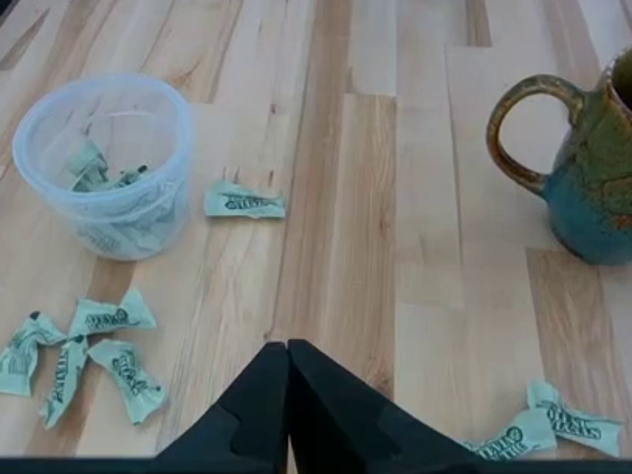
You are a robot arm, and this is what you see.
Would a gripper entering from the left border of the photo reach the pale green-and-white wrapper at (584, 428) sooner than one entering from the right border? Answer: No
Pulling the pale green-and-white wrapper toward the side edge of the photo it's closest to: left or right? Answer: Right
